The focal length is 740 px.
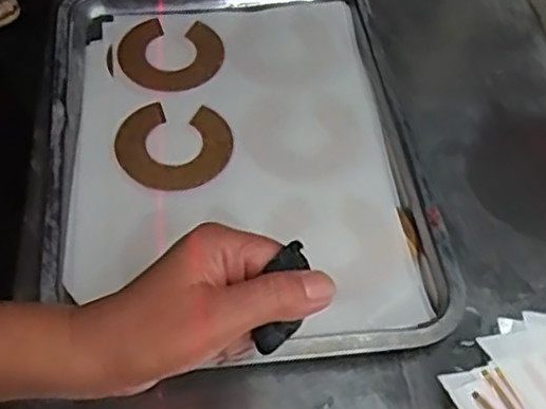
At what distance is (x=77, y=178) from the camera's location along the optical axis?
494mm

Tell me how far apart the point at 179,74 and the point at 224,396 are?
25.7cm

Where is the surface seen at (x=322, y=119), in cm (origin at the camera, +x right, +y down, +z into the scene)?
(3.6, -6.3, 54.3)

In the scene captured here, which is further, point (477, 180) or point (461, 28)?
point (461, 28)

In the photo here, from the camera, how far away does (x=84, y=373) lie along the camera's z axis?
0.331m

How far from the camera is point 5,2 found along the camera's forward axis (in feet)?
1.638

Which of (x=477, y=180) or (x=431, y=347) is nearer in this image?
(x=431, y=347)

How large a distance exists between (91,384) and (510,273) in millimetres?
283

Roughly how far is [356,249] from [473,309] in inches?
3.17

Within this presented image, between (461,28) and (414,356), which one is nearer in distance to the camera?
(414,356)

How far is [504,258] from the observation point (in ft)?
1.633

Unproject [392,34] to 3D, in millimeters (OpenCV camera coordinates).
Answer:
(109, -157, 674)

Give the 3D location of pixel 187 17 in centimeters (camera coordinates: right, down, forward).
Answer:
(-7.3, -16.0, 61.4)

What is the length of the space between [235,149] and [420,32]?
9.46 inches

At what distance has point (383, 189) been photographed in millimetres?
512

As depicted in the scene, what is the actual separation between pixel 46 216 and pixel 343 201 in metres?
0.199

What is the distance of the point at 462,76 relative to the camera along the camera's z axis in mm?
615

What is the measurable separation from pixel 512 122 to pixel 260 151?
0.205 meters

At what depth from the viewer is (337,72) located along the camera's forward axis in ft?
1.866

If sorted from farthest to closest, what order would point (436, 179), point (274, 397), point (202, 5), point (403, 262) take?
point (202, 5), point (436, 179), point (403, 262), point (274, 397)

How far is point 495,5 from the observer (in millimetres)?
645

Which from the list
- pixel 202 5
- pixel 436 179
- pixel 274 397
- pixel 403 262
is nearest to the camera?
pixel 274 397

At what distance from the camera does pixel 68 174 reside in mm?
495
